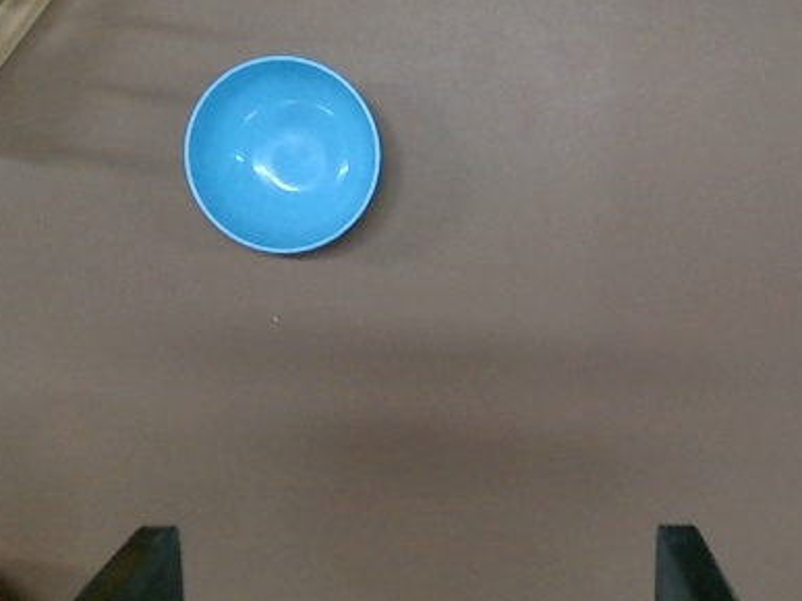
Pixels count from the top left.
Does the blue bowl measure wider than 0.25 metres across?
No
